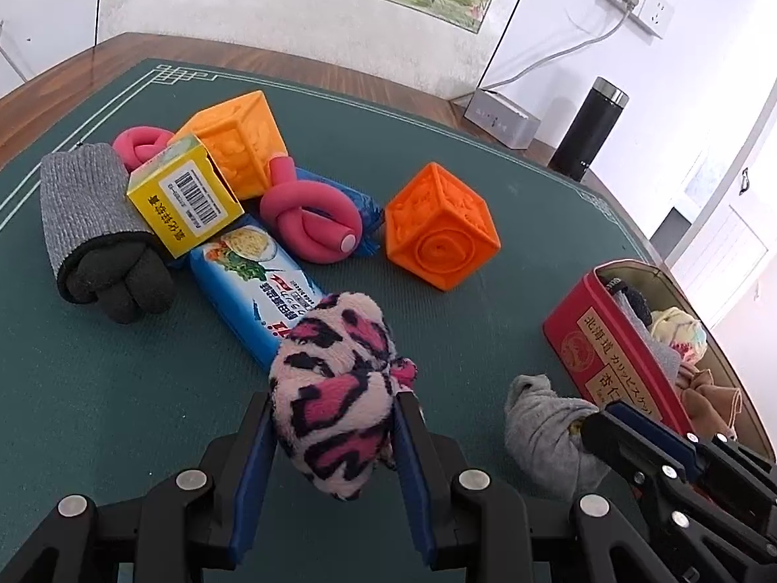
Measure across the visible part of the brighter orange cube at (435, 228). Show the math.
Physical size ≈ 7.5 cm
Edges: (398, 191), (477, 270)
Size in pixels = √((477 - 398)² + (270 - 191)²) = 112 px
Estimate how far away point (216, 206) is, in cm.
19.1
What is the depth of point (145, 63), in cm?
43.0
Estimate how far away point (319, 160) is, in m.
0.34
